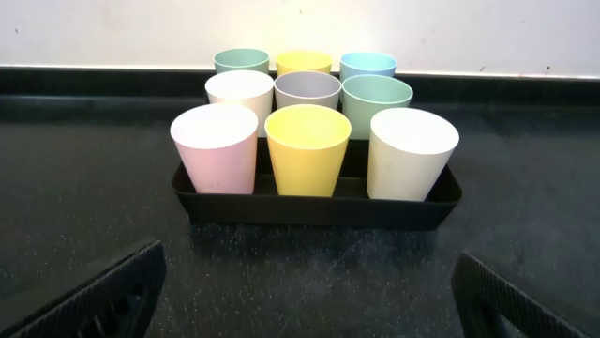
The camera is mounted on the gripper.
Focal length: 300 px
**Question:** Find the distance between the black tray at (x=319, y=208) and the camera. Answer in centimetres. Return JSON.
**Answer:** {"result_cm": 26.7}

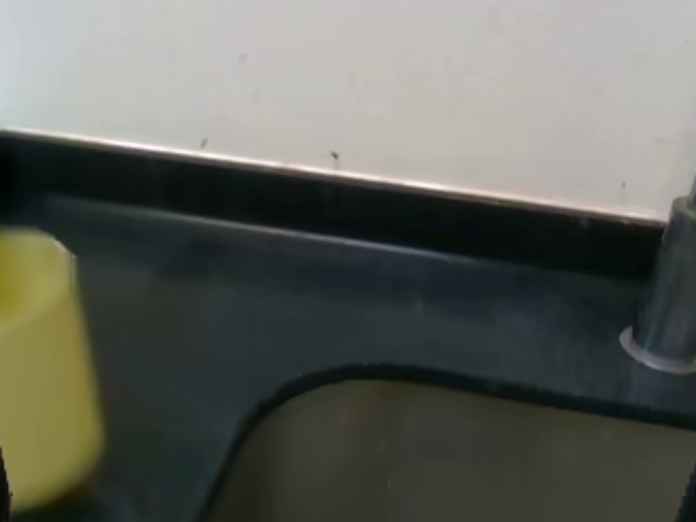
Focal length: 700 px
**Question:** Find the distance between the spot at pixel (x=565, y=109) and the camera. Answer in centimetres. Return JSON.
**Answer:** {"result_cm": 47.5}

